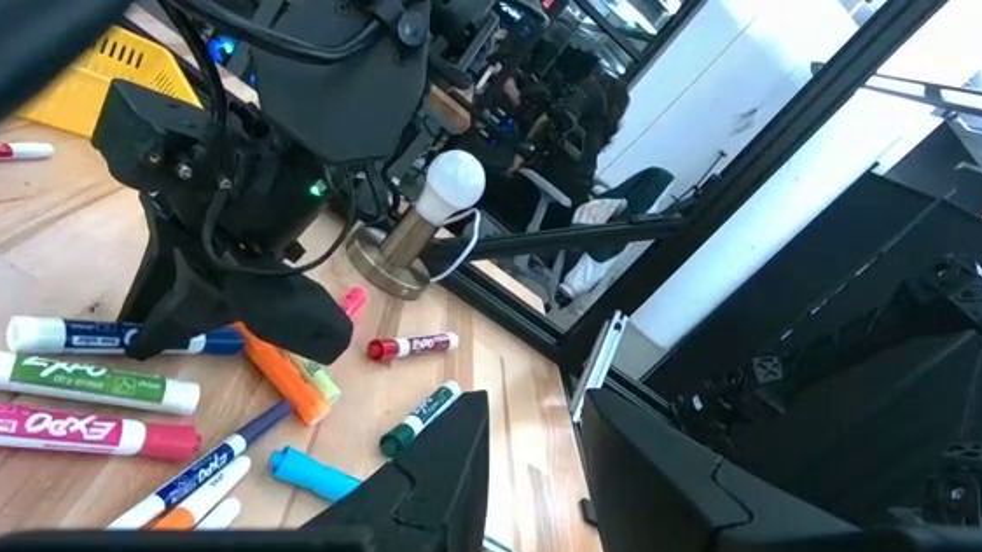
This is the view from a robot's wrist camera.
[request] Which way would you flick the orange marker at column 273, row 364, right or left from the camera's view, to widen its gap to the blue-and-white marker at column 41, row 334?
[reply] right
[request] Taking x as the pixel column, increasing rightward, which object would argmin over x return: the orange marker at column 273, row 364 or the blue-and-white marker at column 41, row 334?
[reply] the blue-and-white marker
